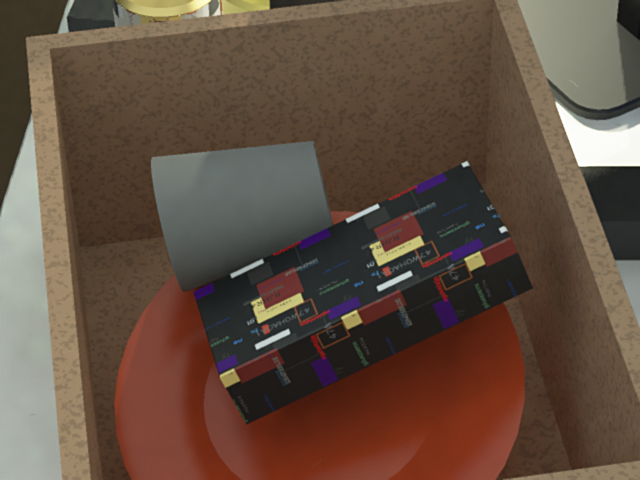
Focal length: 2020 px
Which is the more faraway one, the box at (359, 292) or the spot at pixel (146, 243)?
The spot at pixel (146, 243), it's more distant.
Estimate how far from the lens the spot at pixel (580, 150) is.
About 1.39m from the camera.
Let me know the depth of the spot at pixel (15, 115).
Roughly 2.15m from the viewpoint.
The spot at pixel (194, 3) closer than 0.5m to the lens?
No.
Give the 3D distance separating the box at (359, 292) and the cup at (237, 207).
Approximately 0.09m.
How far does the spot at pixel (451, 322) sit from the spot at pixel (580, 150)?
roughly 0.34m
